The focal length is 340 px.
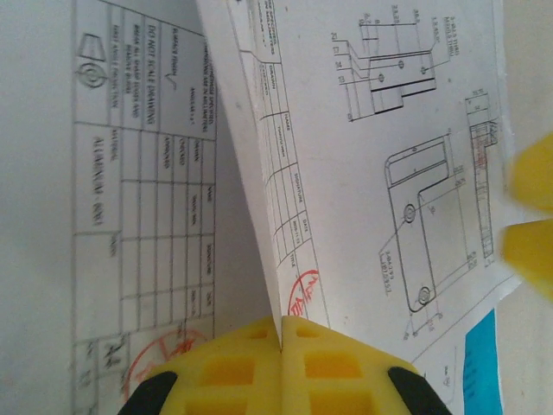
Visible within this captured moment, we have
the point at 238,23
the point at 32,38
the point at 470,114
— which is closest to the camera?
the point at 32,38

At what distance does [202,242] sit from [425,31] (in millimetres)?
131

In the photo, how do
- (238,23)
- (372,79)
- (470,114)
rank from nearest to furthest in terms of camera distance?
(238,23) → (372,79) → (470,114)

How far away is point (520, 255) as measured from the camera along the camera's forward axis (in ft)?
0.446

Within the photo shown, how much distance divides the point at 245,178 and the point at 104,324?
0.166ft

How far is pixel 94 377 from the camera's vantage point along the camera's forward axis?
3.11 inches

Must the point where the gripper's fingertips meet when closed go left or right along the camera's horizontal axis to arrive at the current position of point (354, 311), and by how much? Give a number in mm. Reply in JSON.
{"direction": "right", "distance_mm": 28}

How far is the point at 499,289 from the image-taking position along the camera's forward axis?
19.9 cm

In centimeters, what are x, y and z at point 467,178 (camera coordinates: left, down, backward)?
(-9.7, -1.5, -17.2)

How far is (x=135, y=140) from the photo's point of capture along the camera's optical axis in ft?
0.266

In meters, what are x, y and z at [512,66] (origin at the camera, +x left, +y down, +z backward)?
(-0.139, -0.083, -0.199)

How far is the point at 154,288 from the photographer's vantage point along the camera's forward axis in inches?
3.37

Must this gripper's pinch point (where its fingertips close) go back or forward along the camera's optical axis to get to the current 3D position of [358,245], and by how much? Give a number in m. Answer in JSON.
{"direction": "forward", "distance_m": 0.034}

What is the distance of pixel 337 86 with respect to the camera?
118 mm

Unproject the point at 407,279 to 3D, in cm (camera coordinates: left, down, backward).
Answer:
(-5.6, 3.1, -14.5)

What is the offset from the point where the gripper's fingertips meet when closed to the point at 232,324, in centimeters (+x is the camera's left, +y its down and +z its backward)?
(1.5, -0.1, -0.5)

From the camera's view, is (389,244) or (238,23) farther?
(389,244)

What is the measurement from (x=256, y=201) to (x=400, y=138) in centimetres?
7.5

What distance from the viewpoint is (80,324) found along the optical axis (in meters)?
0.077

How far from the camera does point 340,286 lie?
0.402 ft

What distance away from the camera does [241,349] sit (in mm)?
72

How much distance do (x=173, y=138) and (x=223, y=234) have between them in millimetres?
29

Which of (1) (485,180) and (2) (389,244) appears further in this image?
(1) (485,180)

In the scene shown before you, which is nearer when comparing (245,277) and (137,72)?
(137,72)

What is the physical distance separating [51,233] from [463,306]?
0.603ft

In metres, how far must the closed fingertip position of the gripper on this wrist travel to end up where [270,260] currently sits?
0.021

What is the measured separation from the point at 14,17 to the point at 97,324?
6.7 cm
